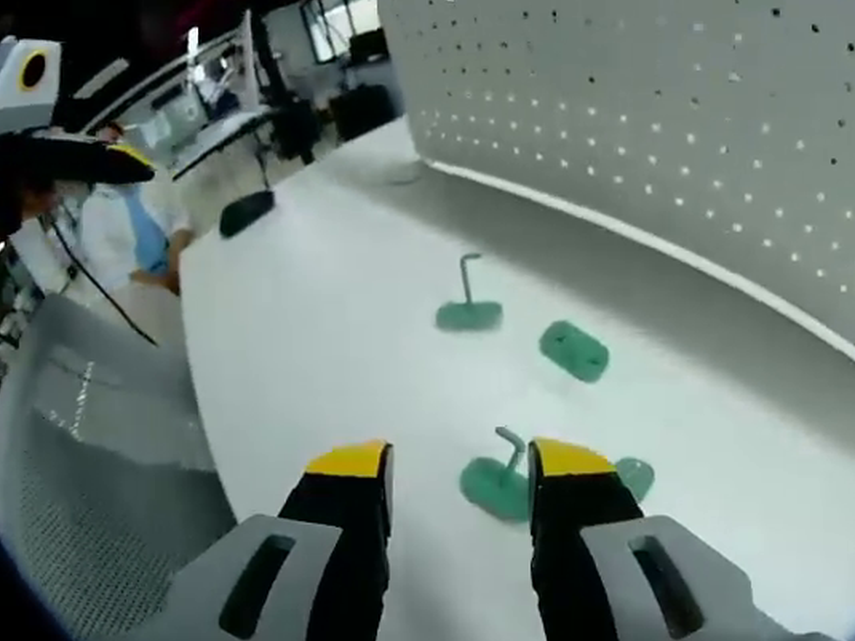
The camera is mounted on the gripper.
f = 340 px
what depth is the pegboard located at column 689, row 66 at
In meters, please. Roughly 0.139 meters from the viewpoint.
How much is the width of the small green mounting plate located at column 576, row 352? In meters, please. About 0.025 meters.
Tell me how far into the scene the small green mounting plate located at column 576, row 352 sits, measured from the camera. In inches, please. Its depth is about 7.5 inches.
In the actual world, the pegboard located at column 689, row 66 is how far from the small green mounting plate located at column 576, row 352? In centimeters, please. Straight line: 19.6 centimeters.
